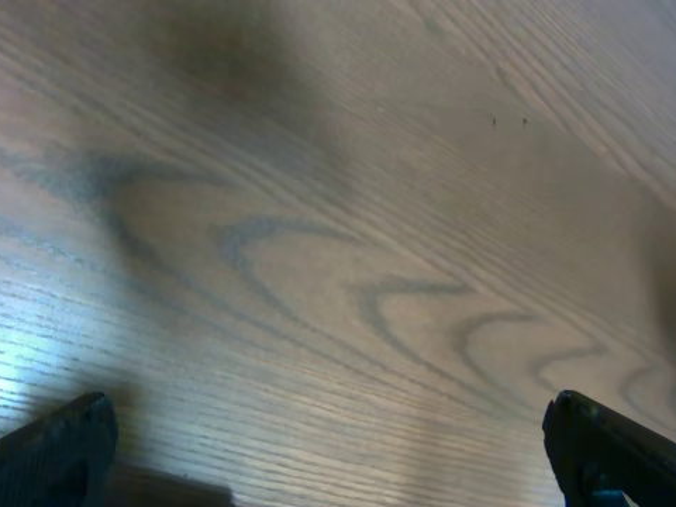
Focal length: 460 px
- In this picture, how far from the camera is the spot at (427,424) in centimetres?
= 36.6
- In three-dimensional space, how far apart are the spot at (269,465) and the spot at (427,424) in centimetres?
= 13.2
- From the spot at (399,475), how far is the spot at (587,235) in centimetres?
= 29.4
